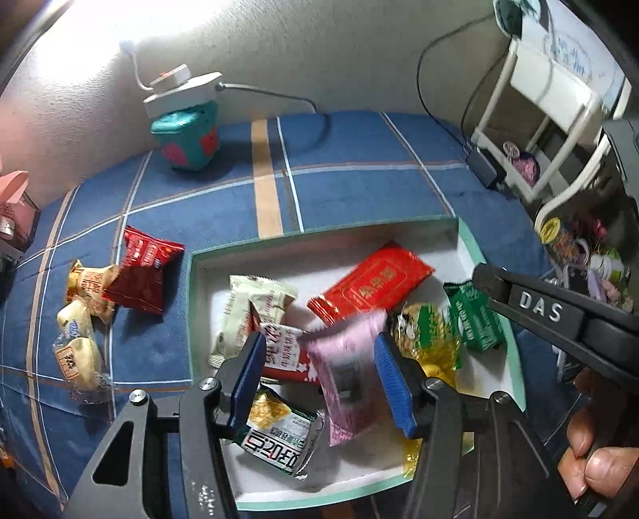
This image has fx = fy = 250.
Pixel [305, 363] or pixel [184, 125], which one's closer? pixel [305, 363]
Which is closest to the camera between pixel [177, 239] and pixel [398, 440]? pixel [398, 440]
please estimate depth for pixel [401, 438] 18.6 centimetres
Distance of pixel [428, 135] from the lens? 37.6 centimetres
For this image, determine the depth of pixel [163, 355]. 21.6 centimetres
How far from pixel [163, 355] is pixel [184, 125]? 27.6 centimetres
What's the straight distance from pixel [305, 363] over to pixel [177, 239]? 20.9 centimetres
